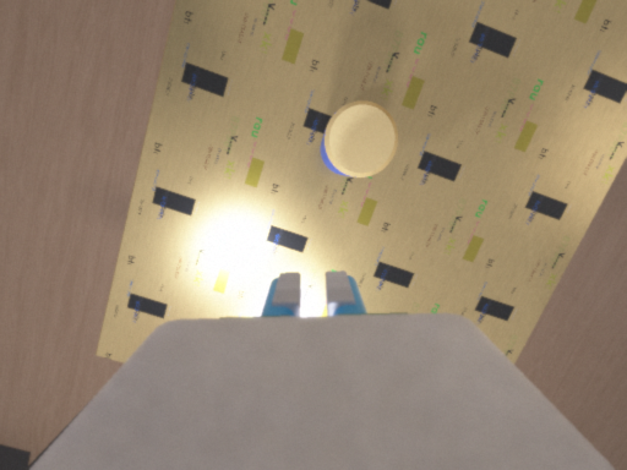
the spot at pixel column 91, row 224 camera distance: 1.20 meters
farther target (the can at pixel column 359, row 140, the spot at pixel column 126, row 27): the spot at pixel column 126, row 27
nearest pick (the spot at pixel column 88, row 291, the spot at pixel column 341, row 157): the spot at pixel column 341, row 157
